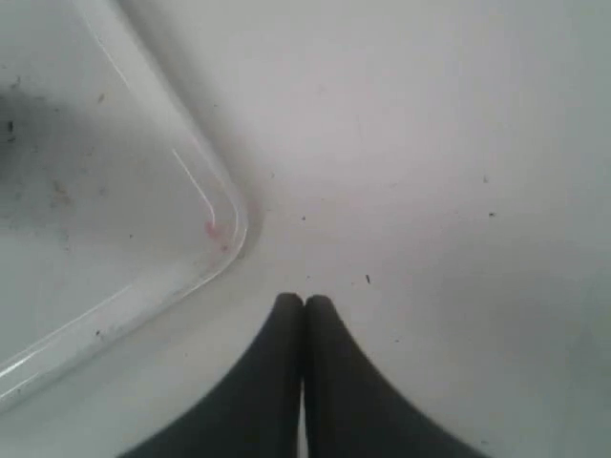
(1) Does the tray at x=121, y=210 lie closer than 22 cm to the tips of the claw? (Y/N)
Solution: Y
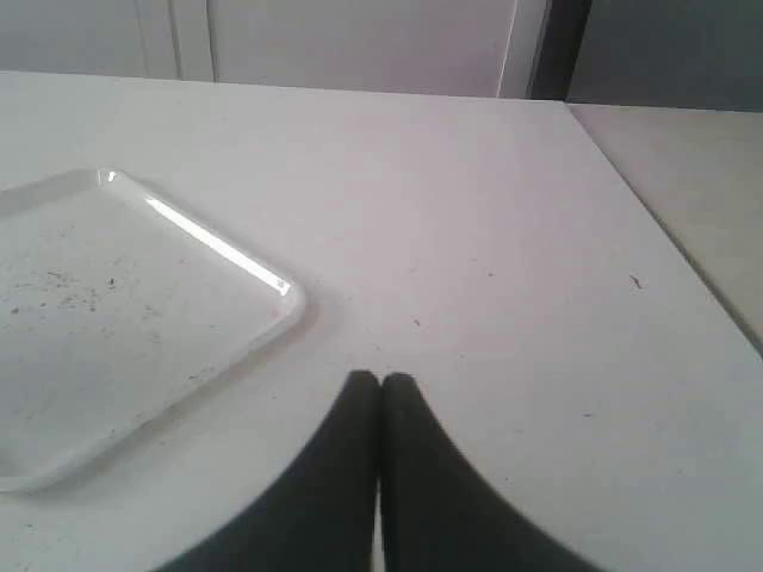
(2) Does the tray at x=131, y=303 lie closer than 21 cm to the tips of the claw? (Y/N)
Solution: N
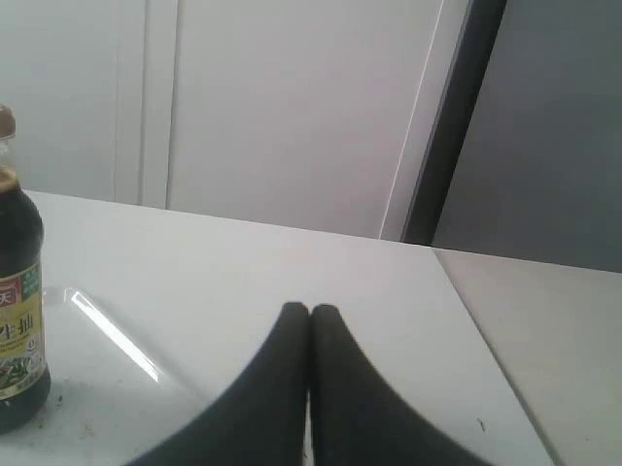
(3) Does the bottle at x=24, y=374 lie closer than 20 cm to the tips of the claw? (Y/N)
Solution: N
